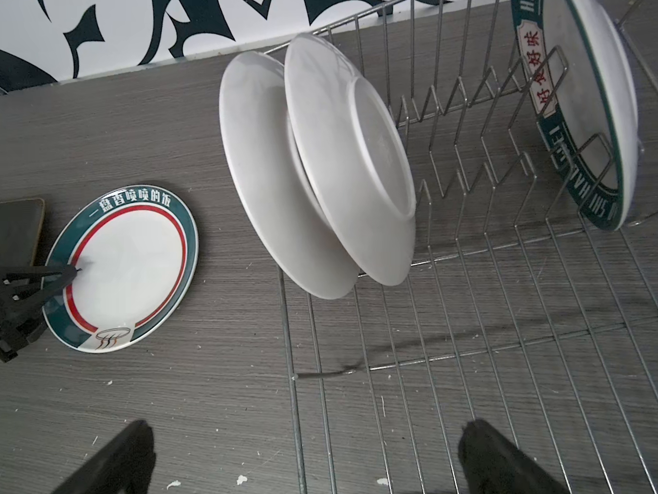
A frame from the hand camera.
(1) What's the range from the camera to the plain white plate near (300, 240)? Roughly is fine. Don't use digits.
Solution: Twenty-one centimetres.
(2) Estimate the distance between the camera and the teal-rimmed lettered plate near (130, 240). Roughly is fine. Don't use digits.
Solution: Forty-two centimetres.
(3) How long would a straight line from the teal-rimmed lettered plate near (130, 240) to the plain white plate near (300, 240) be? Roughly is fine. Don't use digits.
Solution: Thirty-one centimetres.
